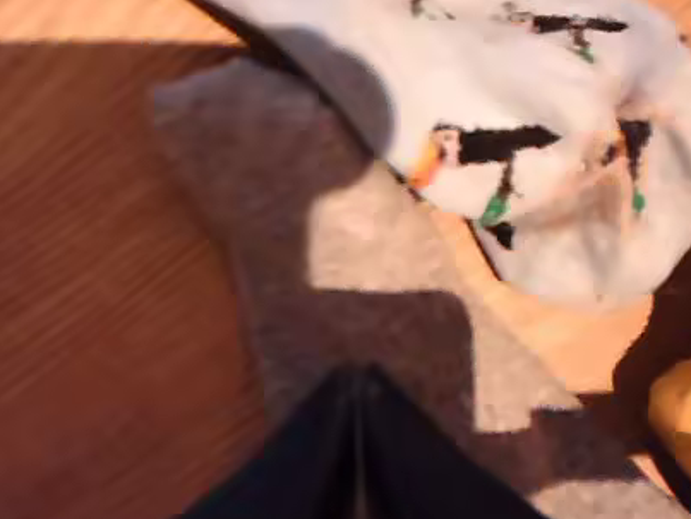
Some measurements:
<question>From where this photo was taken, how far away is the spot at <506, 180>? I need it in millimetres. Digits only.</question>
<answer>150</answer>
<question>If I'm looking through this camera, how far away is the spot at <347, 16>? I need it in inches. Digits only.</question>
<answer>5.7</answer>
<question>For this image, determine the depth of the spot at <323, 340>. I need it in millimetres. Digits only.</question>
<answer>155</answer>
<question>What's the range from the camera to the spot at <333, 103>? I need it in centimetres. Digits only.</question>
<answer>15.6</answer>
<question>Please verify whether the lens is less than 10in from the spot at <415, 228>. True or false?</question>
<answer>True</answer>
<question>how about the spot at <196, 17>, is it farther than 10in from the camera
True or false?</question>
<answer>False</answer>
